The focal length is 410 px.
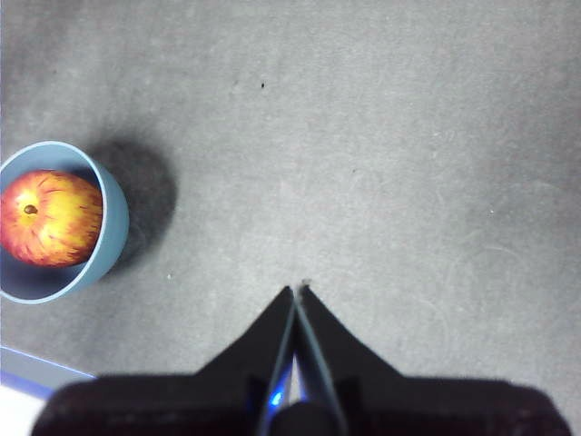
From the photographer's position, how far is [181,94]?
352 millimetres

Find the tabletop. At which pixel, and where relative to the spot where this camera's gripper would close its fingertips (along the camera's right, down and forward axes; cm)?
(408, 163), offset (7.9, -6.3, 15.7)

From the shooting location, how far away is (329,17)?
0.324 meters

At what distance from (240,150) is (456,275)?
18.6 cm

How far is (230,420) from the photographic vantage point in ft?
0.175

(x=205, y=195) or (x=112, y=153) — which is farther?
(x=112, y=153)

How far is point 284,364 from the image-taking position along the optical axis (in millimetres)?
98

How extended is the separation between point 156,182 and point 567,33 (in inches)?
12.74

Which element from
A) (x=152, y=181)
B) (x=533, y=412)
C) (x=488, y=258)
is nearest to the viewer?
(x=533, y=412)

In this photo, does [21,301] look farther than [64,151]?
No

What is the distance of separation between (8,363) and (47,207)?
17.1 centimetres

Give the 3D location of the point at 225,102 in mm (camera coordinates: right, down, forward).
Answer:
(-60, -95, 340)

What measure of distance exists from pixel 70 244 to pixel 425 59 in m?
0.291

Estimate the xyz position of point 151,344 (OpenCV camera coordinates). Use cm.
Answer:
(-11.6, 10.1, 32.5)

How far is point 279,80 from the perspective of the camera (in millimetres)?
329

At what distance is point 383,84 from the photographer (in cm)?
30.5

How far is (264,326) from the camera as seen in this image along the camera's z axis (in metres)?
0.100

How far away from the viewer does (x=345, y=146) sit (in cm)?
30.6
